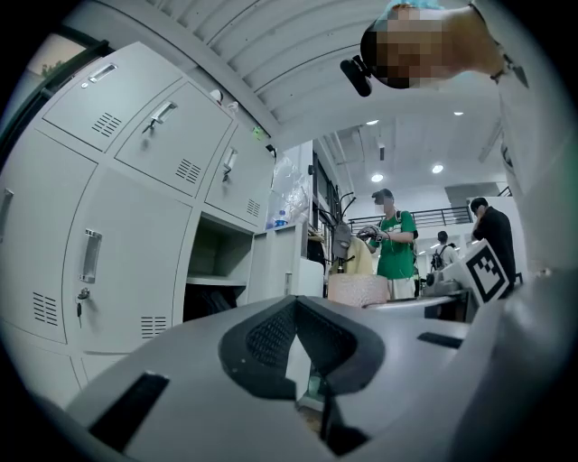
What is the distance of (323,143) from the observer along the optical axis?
3.74 m

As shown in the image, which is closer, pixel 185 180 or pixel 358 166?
pixel 185 180

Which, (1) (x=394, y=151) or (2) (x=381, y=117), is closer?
(2) (x=381, y=117)

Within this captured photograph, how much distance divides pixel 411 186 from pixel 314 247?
20.245 feet

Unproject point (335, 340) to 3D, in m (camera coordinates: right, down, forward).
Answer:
(0.024, 0.060, 0.060)

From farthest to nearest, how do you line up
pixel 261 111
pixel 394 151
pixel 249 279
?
pixel 394 151
pixel 261 111
pixel 249 279

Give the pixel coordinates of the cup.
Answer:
(358, 291)

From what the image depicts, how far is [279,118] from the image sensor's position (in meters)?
1.37

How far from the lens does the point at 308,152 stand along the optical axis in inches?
99.01

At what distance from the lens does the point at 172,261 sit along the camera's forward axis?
0.29m

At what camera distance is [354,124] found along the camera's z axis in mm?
1107

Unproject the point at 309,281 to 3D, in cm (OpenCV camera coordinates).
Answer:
(10.0, 26.8, 69.4)

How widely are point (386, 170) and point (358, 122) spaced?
15.256 feet

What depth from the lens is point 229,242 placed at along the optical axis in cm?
72.8

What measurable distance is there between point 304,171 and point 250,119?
49.95 inches

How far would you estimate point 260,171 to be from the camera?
62.8cm

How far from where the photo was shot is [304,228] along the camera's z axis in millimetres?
963

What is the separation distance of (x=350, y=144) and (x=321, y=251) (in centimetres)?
422.8
